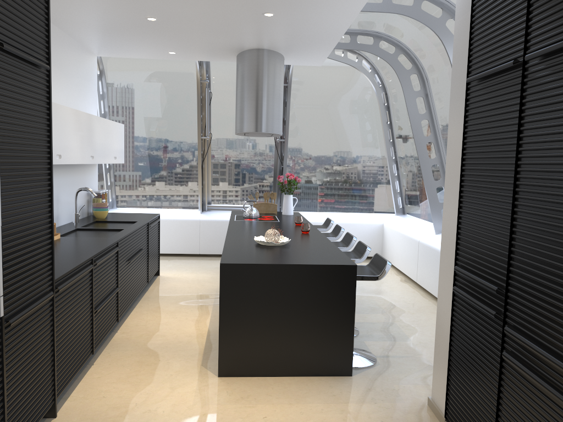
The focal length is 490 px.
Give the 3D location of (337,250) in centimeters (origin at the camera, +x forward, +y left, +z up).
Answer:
(417, -48, -34)

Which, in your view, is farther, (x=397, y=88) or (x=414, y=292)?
(x=397, y=88)

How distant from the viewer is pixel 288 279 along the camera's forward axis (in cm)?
357

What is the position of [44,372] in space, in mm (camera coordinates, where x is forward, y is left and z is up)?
(2799, 1359, -926)

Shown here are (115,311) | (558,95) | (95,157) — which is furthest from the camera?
(95,157)

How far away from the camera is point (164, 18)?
4.56 metres

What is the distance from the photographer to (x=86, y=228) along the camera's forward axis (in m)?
5.03

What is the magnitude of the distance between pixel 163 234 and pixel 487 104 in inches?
246

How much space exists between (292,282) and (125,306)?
203 cm

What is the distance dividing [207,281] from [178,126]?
282 centimetres

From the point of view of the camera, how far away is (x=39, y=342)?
2731mm

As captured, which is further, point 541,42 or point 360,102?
point 360,102

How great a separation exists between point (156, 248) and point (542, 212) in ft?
17.1

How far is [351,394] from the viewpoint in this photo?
340 cm

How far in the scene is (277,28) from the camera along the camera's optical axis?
4.78 metres

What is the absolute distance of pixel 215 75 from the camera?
7578 millimetres

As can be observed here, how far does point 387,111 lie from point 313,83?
131 centimetres

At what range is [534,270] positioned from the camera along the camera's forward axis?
6.86ft

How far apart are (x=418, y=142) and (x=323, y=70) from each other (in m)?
2.14

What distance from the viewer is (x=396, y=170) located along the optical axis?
27.4ft

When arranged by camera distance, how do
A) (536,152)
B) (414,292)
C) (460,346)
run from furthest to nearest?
(414,292) > (460,346) > (536,152)

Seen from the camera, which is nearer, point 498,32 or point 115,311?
point 498,32

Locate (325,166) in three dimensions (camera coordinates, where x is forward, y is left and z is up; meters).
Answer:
(8.32, -0.76, 0.76)
